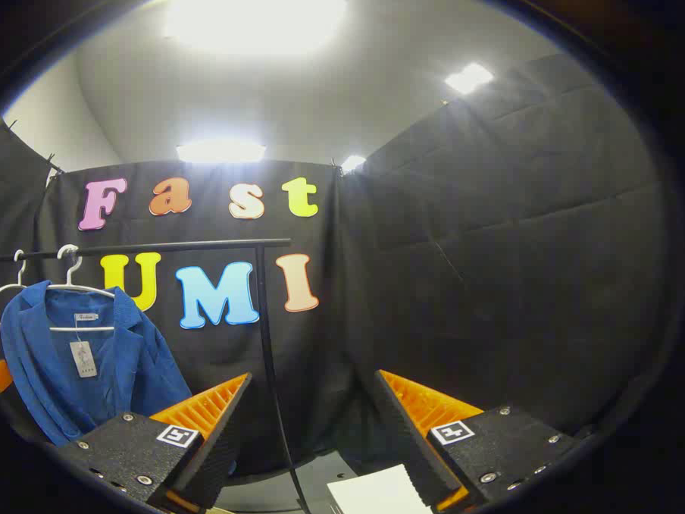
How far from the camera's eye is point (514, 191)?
1.738 feet

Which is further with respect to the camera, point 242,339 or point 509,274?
point 242,339

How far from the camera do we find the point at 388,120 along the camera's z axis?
89.82 inches

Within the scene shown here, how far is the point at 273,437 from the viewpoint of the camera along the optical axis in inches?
33.95

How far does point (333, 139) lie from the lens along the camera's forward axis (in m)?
2.590

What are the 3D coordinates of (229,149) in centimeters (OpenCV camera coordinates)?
(-119.9, -137.0, 223.2)

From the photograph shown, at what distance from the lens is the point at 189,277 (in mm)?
925

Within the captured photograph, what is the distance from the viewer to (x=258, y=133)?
2246 millimetres

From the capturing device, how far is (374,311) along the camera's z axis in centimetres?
103.1

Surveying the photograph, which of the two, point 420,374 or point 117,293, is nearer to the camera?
point 117,293

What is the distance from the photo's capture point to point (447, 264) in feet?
2.425

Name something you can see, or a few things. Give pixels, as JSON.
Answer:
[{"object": "jacket", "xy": [86, 367]}, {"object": "white sheet", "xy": [382, 503]}]

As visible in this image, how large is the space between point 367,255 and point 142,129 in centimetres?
267.4

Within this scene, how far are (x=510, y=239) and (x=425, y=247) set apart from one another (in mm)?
325

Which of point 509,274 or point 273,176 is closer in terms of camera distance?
point 509,274

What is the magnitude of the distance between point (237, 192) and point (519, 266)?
1.236 m

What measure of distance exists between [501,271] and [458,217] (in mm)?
239

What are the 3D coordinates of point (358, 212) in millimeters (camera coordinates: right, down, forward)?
(86, -256, 1218)
